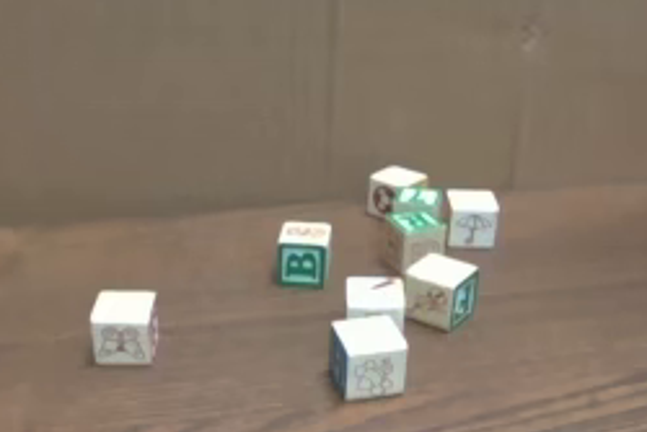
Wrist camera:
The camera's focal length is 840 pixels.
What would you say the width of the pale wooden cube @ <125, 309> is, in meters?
0.034 meters
